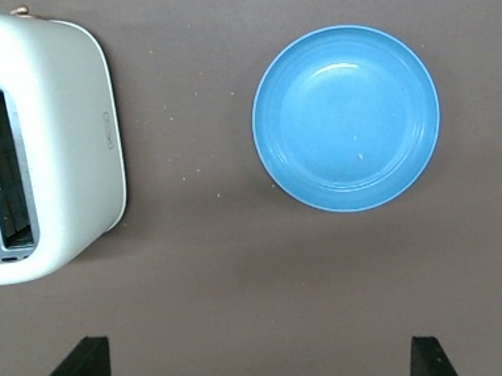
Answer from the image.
Question: Moving the blue plate @ <347, 103> toward the toaster: is that a move to the left or to the right in this view?
A) left
B) right
Answer: A)

Question: Would the gripper's fingertips be past the toaster after a 50 cm push forward?
A) Yes
B) No
Answer: A)

